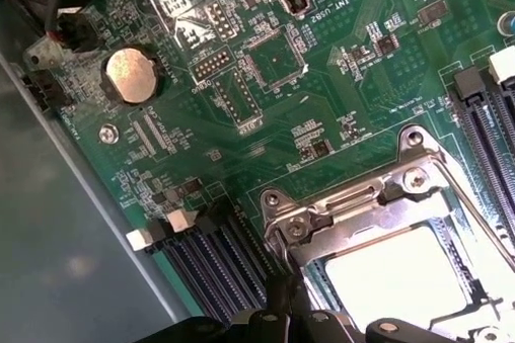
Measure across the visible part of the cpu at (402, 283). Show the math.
True size ≈ 4.2 cm
Edges: (343, 307), (450, 265)
Size in the image = √((450 - 343)² + (307 - 265)²) = 115 px
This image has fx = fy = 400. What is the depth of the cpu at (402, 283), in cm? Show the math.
Depth = focal length · true size / size in the image = 400 · 4.2 / 115 = 14.6 cm
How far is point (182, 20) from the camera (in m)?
0.140
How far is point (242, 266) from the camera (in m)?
0.167
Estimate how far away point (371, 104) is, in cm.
13.6
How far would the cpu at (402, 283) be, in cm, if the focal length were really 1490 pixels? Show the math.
Depth = focal length · true size / size in the image = 1490 · 4.2 / 115 = 54.4 cm
